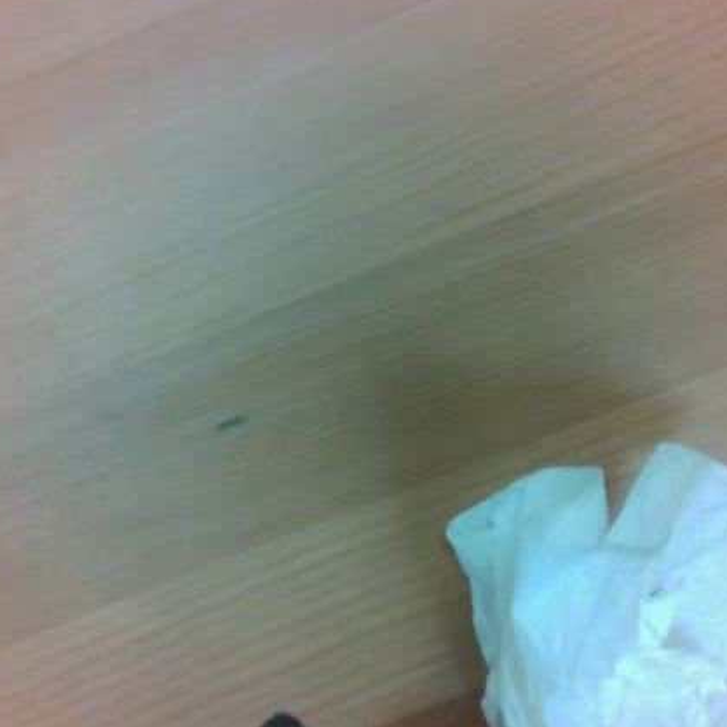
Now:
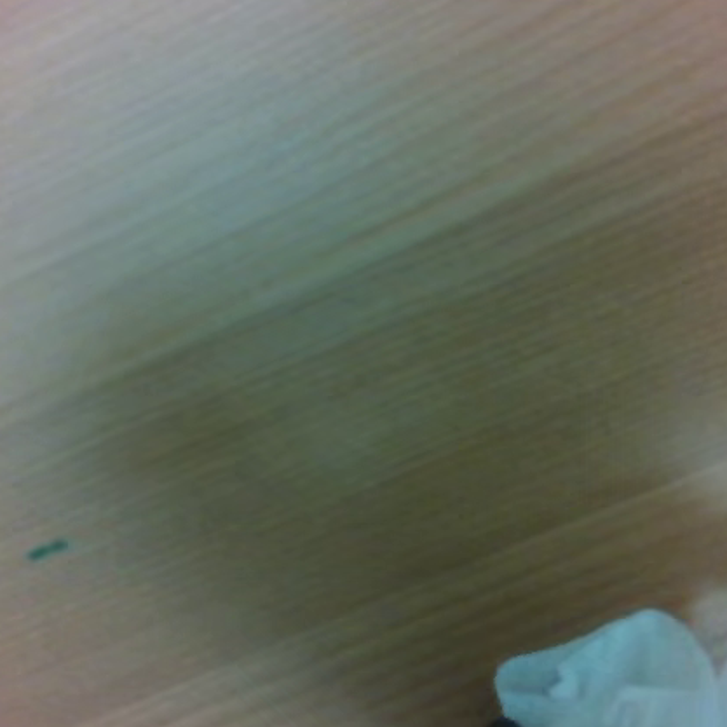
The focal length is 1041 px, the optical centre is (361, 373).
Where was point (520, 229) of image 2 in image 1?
[569, 212]
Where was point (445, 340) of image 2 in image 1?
[516, 286]
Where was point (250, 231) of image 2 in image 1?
[388, 206]
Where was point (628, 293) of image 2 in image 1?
[641, 259]
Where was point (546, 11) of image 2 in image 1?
[592, 69]
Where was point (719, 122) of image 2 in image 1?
[704, 147]
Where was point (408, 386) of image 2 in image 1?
[489, 316]
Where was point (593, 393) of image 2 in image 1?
[615, 326]
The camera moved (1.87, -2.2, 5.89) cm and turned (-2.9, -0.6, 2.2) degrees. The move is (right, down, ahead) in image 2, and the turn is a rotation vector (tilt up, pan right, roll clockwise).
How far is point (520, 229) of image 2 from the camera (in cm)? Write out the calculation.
Same point in image 1: (569, 212)
Lens distortion: small
With the camera's turn undone = (569, 212) rotated by (2.9, 0.6, -2.2) degrees = (575, 149)
Shift in y = 149 - 229 = -80 px
Pixels from centre = 149 - 373 = -224 px
Depth = (focal length × move down - pixels from centre × move ahead) / shift = (1041 × (-2.2) - (-224) × 5.89) / (-80) = (-2290.2 - (-1319.36)) / (-80) = -970.84 / (-80) = 12.1 cm
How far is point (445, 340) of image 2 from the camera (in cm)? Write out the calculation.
Same point in image 1: (516, 286)
Lens distortion: small
With the camera's turn undone = (516, 286) rotated by (2.9, 0.6, -2.2) degrees = (524, 226)
Shift in y = 226 - 340 = -114 px
Pixels from centre = 226 - 373 = -147 px
Depth = (focal length × move down - pixels from centre × move ahead) / shift = (1041 × (-2.2) - (-147) × 5.89) / (-114) = (-2290.2 - (-865.83)) / (-114) = -1424.37 / (-114) = 12.5 cm
